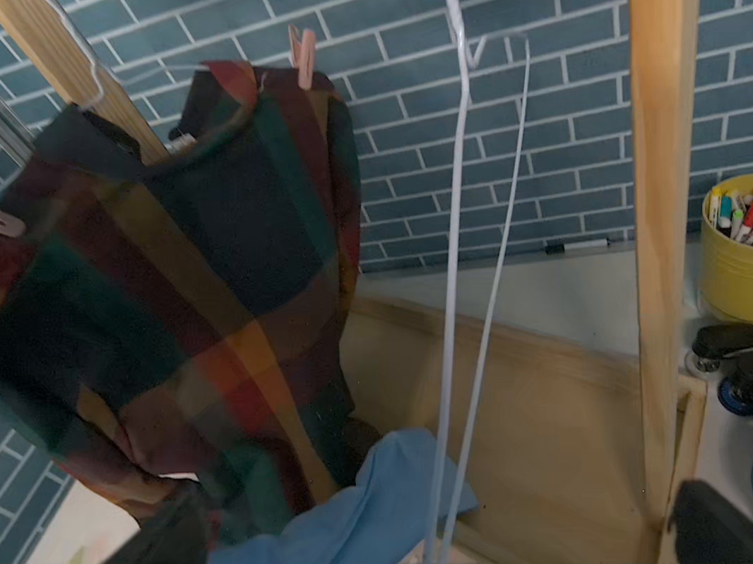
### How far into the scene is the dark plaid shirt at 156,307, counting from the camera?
43.2 cm

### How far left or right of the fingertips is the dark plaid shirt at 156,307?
left 25.2 cm

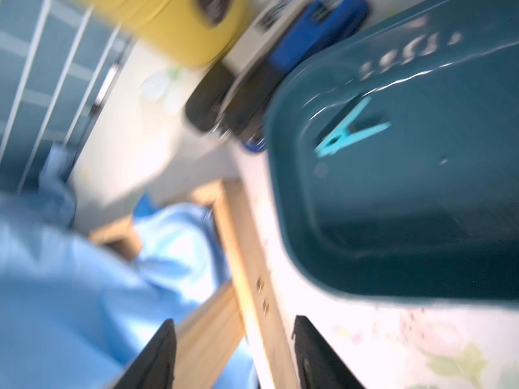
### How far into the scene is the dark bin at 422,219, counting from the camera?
18.1 cm

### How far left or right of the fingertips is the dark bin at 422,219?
right 15.8 cm

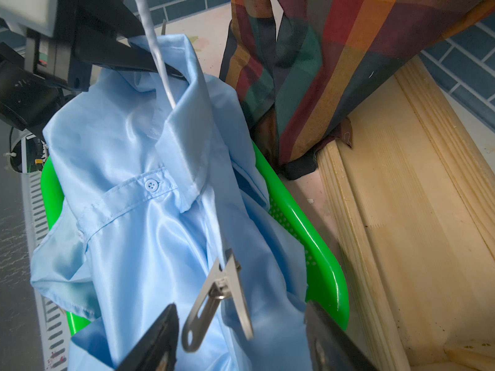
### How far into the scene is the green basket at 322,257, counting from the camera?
23.1 cm

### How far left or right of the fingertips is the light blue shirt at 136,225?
left 9.2 cm

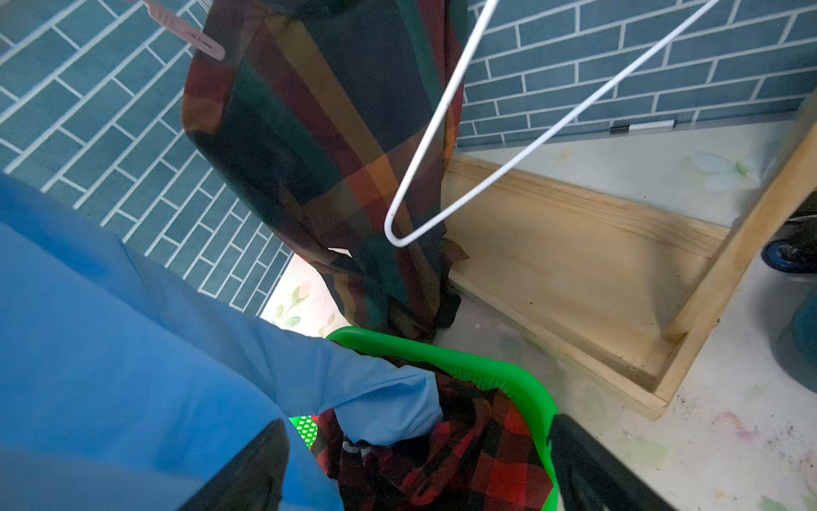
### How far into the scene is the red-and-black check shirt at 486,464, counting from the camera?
30.0 cm

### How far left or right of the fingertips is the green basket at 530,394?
right 13.3 cm

